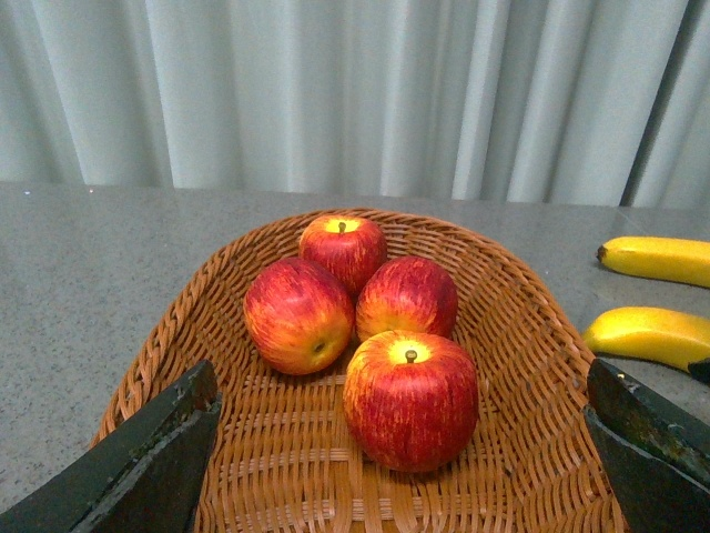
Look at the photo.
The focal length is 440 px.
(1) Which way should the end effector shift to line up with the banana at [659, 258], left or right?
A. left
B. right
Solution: B. right
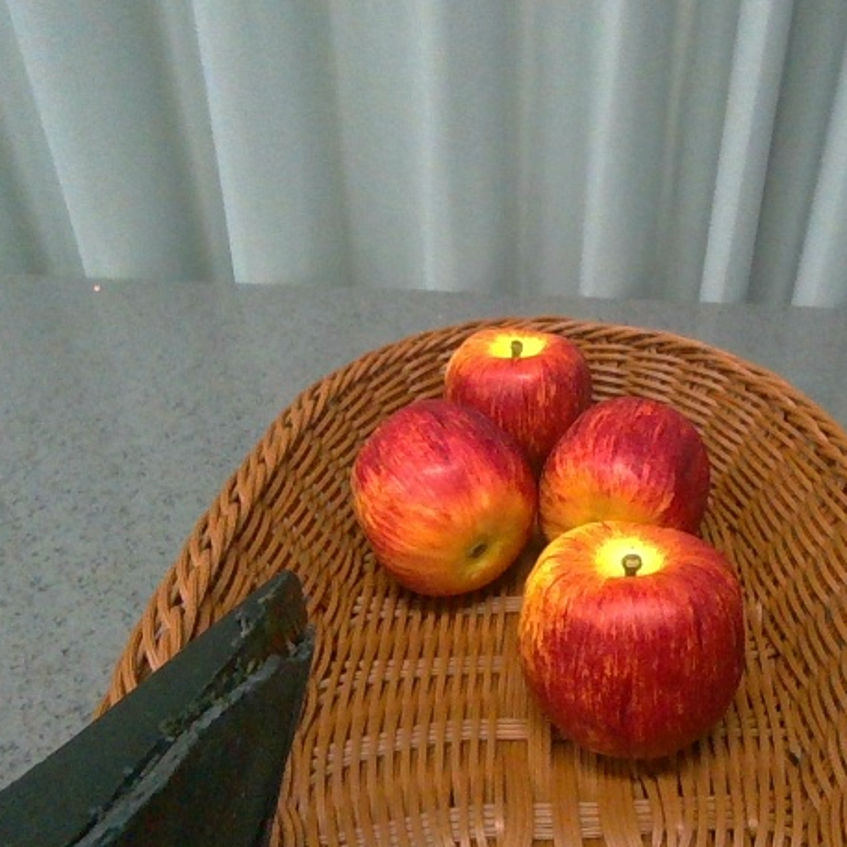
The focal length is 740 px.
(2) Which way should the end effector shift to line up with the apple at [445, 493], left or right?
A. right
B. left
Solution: B. left
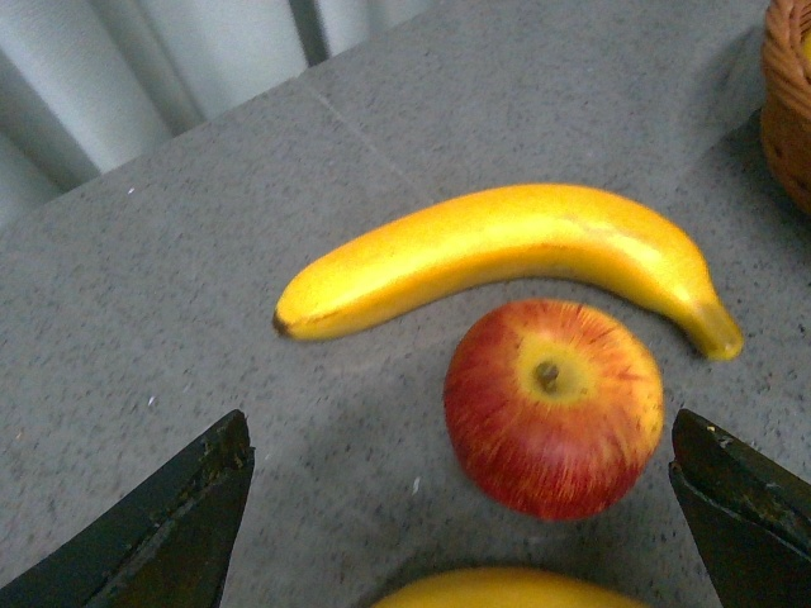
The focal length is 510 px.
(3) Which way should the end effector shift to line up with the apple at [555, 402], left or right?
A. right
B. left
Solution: A. right
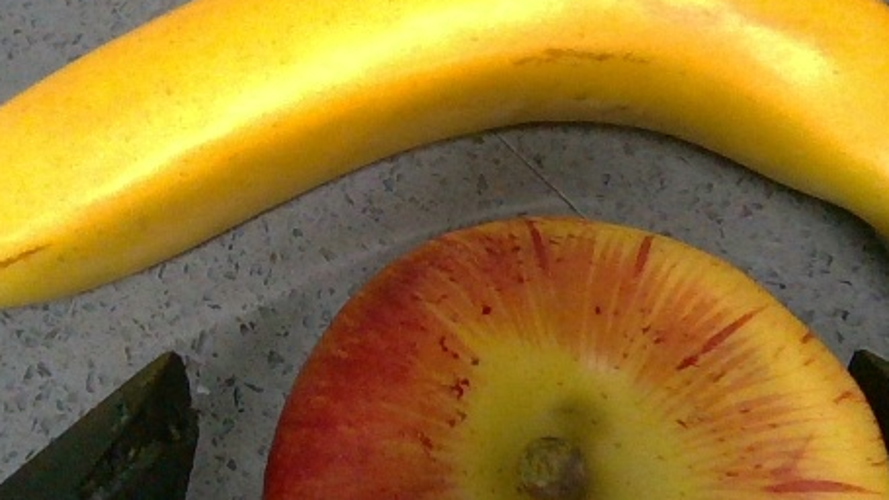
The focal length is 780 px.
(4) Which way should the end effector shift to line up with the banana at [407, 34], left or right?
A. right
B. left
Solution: B. left
